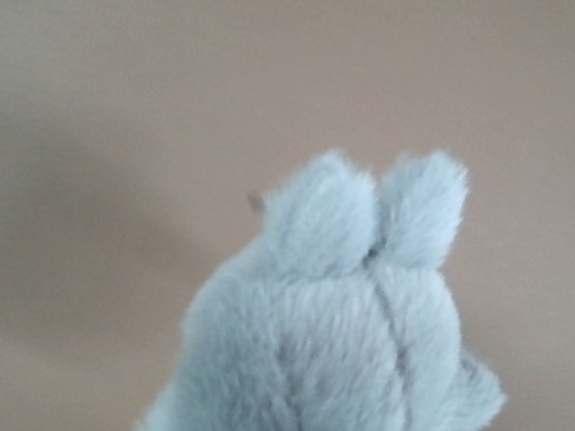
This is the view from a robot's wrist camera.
Tell which is farther away: the spot at pixel (253,213) or the spot at pixel (356,310). Answer: The spot at pixel (253,213).
How far into the scene is the spot at pixel (120,153), counting from the camera (mm)? Answer: 309 millimetres.
Determine whether the spot at pixel (149,288) is located at a distance greater than 100 millimetres from the camera. Reply YES or NO. Answer: YES.
So how far away from us is the spot at pixel (163,326) in this picture (mm)? Answer: 319 millimetres.
Is distance camera to the spot at pixel (313,93) smaller than 500 millimetres? Reply YES or NO. Answer: YES.
How far away from the viewer does the spot at pixel (469,70) sit (mm)? Answer: 343 millimetres.
